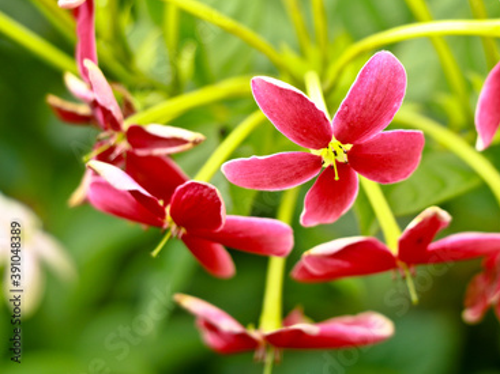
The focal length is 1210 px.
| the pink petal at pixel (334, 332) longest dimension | 2.3 centimetres |
